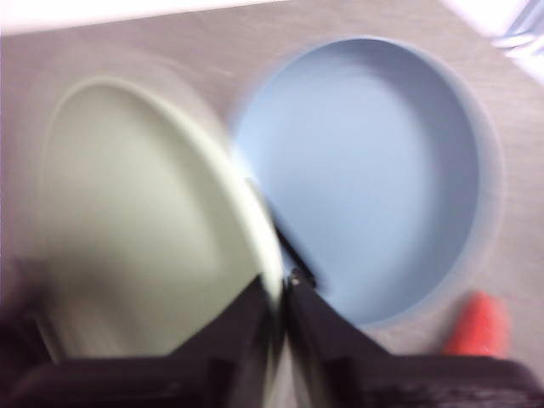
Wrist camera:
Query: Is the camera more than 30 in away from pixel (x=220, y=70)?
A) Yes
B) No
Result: B) No
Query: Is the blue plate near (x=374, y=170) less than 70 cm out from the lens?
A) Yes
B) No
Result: A) Yes
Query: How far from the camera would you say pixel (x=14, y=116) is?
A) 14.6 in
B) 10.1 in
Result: A) 14.6 in
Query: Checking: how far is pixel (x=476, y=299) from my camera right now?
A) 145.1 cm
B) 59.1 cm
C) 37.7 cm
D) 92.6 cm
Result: C) 37.7 cm
